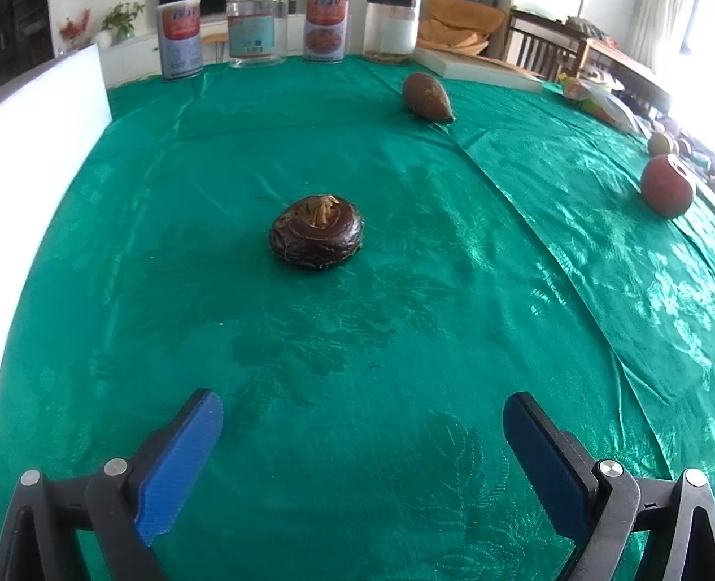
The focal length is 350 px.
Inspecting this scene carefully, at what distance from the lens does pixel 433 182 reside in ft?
0.74

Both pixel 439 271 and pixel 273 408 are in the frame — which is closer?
pixel 273 408

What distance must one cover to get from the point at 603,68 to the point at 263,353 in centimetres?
353.9

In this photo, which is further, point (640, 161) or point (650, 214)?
point (640, 161)

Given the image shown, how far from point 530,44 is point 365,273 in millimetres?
2500

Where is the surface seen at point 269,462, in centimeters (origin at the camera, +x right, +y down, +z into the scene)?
(-3.0, 5.8, 10.4)

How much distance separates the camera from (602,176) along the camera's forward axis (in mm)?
286

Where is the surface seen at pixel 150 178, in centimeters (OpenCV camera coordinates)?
(-14.7, -8.0, 20.8)

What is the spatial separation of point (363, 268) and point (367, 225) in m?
0.03

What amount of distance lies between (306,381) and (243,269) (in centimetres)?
6.5

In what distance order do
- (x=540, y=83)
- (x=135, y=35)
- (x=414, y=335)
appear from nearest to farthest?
(x=414, y=335) < (x=540, y=83) < (x=135, y=35)

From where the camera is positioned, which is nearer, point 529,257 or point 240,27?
point 529,257

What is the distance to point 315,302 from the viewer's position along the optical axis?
0.493ft

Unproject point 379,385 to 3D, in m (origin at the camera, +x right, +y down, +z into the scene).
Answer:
(0.008, 0.036, 0.127)

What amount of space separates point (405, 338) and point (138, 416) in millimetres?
112

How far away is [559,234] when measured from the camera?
0.667 ft

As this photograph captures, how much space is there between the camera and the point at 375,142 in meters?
0.26

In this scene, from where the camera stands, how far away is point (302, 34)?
1.367 ft

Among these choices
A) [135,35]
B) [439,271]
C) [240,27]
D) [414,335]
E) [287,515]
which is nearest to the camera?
[287,515]

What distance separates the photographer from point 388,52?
0.45 metres

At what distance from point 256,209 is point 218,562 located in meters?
0.17

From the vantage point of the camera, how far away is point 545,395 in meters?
0.13

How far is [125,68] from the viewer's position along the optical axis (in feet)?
5.96
